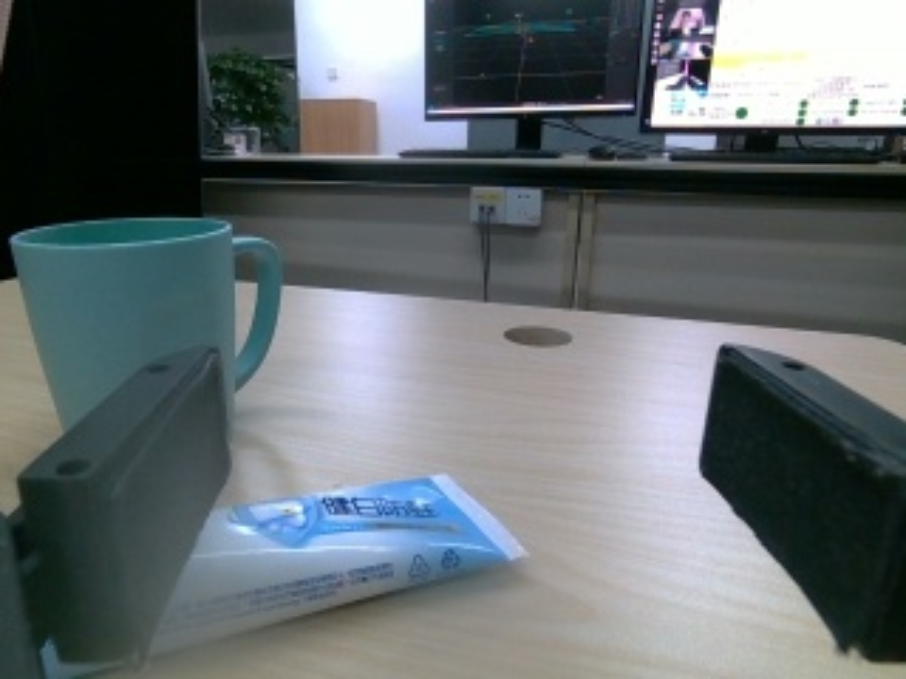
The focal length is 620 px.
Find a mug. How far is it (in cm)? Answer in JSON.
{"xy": [131, 326], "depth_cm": 23.4}
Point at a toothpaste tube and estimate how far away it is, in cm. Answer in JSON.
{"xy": [338, 544], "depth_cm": 18.5}
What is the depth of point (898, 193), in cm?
97.2
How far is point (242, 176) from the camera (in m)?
1.56
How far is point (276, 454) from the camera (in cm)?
28.3
